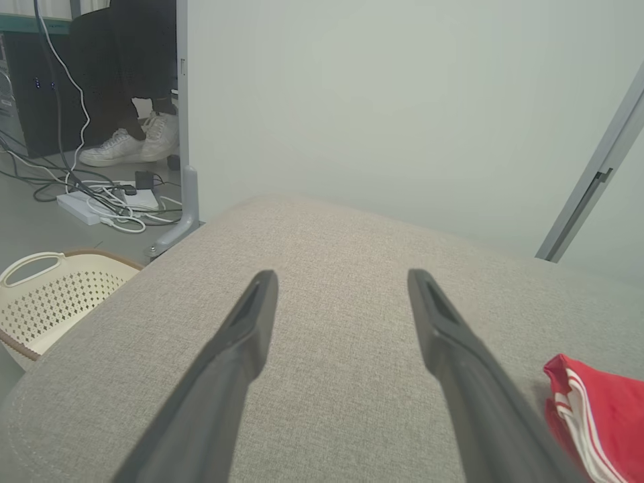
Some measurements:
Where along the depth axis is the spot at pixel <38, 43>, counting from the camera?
42.6 in
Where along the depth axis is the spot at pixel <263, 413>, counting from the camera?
9.4 in
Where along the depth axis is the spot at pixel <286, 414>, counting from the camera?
9.5 in
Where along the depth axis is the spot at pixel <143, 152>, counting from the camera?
62.6 in
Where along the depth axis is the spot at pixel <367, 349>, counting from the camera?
11.5 in
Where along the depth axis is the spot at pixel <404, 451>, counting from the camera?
8.9 in
